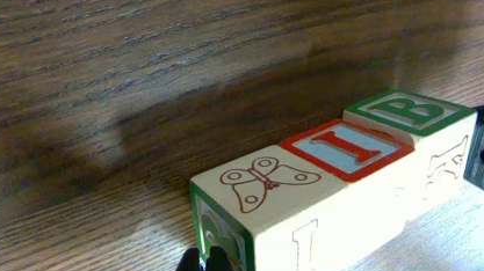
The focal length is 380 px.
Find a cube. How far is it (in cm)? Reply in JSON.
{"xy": [427, 122], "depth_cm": 11.6}
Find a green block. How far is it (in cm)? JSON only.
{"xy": [221, 232], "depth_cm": 9.6}
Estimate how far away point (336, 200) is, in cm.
9.3
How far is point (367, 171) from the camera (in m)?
0.100
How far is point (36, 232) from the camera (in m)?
0.089
